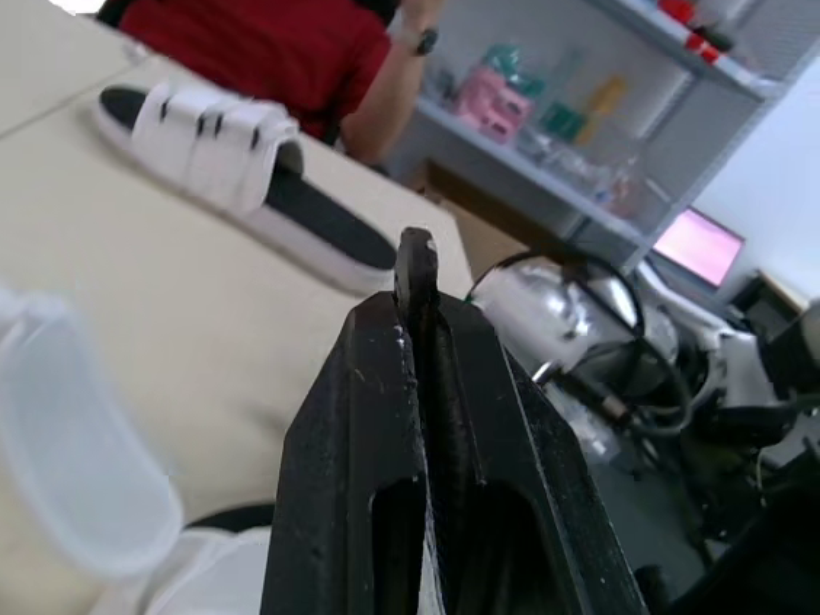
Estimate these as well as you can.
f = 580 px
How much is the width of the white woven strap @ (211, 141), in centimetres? 10.0
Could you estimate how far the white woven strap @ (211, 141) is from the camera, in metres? 0.401
